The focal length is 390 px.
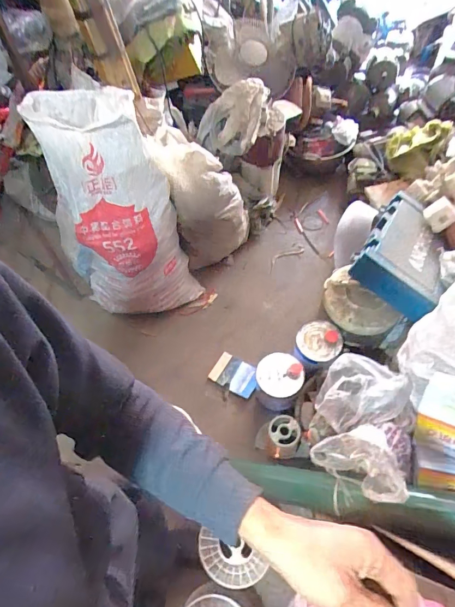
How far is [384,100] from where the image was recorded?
2.340 metres

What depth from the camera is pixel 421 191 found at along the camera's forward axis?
1582 millimetres

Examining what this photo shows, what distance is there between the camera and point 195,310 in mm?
1839

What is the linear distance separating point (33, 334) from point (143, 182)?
1.142 m

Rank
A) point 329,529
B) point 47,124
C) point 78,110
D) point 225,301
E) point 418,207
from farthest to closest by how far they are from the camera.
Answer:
1. point 225,301
2. point 418,207
3. point 78,110
4. point 47,124
5. point 329,529

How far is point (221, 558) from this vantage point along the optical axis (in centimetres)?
107.3

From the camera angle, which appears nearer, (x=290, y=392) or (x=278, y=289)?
(x=290, y=392)

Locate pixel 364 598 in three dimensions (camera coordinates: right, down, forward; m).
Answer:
(0.112, 0.241, 0.316)

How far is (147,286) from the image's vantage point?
1.640 meters

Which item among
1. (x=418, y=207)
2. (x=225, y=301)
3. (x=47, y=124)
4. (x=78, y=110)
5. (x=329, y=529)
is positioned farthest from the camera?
(x=225, y=301)

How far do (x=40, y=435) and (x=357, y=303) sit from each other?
132.3 cm

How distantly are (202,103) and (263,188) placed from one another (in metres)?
0.664

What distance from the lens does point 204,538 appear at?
3.585ft

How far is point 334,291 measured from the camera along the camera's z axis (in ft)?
4.830

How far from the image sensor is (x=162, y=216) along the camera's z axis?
1.576 meters

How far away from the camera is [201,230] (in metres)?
1.772

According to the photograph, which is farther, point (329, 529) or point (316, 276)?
point (316, 276)

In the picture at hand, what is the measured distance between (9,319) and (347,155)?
2103mm

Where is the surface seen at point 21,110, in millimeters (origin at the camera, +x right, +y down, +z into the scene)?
(-689, -643, 1287)

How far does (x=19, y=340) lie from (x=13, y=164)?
2.348 meters

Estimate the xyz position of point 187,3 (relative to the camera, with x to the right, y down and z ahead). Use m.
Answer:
(-0.179, -1.356, 1.741)

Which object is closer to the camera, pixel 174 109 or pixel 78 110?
pixel 78 110

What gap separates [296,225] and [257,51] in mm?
1002
